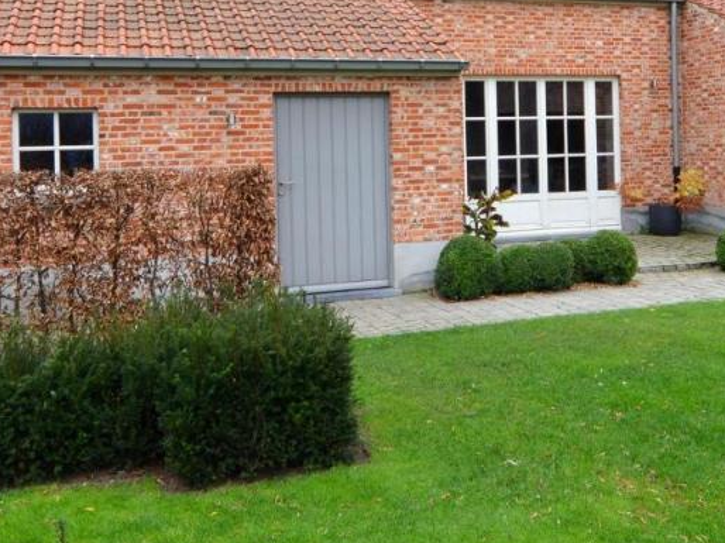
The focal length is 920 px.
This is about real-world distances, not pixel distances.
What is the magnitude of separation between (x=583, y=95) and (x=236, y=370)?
31.1 ft

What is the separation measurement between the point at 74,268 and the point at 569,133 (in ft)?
28.1

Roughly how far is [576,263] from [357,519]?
22.5ft

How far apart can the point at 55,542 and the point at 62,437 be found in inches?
36.6

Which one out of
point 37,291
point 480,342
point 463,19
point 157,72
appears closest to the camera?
point 37,291

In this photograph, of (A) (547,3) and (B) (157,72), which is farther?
(A) (547,3)

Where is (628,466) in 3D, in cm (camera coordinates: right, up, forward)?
(152, -110, 531)

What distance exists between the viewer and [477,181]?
12931mm

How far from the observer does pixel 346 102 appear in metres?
10.6

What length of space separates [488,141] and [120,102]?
533 cm

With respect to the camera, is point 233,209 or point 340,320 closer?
point 340,320

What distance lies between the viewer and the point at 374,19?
10.9 meters

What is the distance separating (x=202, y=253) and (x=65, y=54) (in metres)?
3.40

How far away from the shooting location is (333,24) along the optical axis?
1063 cm

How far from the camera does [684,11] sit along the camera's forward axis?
13.5 metres

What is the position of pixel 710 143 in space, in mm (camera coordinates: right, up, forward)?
(5355, 1947, 13530)

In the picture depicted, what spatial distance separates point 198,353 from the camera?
5511 millimetres

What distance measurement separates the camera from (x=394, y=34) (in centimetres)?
1067

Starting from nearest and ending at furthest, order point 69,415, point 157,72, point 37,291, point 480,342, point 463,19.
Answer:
point 69,415, point 37,291, point 480,342, point 157,72, point 463,19

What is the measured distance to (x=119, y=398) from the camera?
18.9 feet

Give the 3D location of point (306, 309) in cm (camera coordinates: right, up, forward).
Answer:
(-34, -22, 599)

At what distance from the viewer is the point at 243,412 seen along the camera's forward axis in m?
5.52

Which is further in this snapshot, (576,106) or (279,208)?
(576,106)
